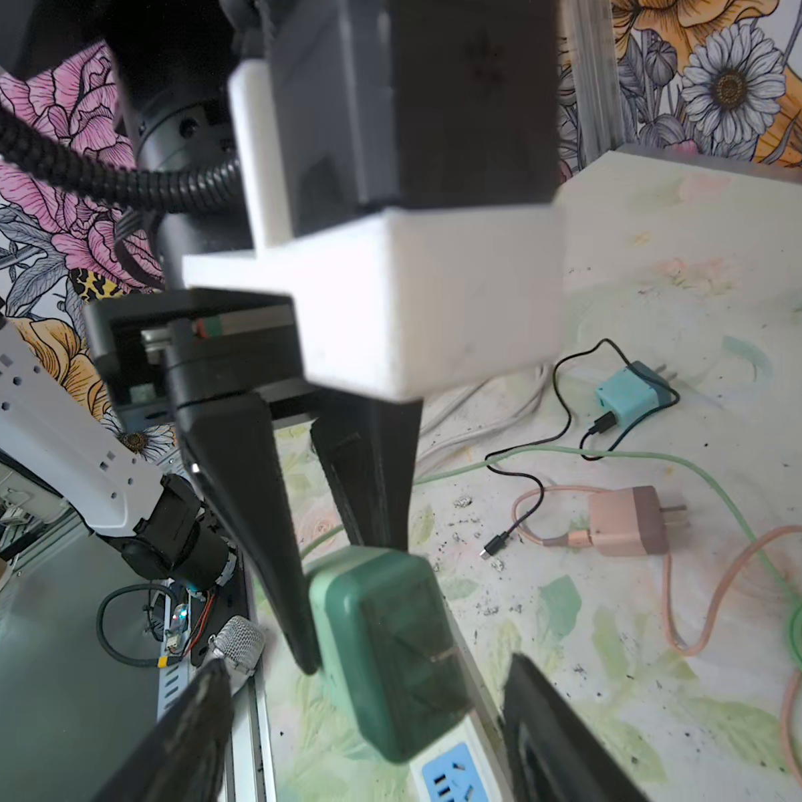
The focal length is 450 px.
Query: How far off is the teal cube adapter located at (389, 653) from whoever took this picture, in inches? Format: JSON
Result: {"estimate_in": 4.1}
